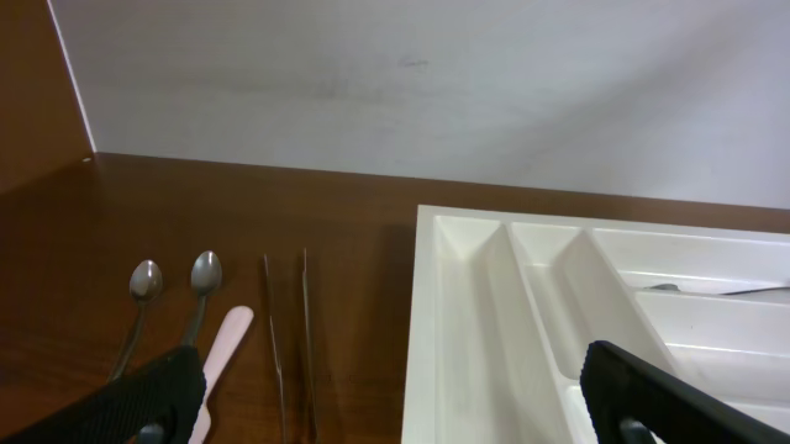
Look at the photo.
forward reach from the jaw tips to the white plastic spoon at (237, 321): 19.2 cm
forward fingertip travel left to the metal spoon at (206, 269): 24.4 cm
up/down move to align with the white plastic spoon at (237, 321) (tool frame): down by 14.8 cm
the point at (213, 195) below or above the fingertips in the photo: above
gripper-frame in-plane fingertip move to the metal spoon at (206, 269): left by 17.7 cm, down by 13.1 cm
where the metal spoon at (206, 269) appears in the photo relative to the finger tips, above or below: above
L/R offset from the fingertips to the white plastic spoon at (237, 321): left by 13.3 cm
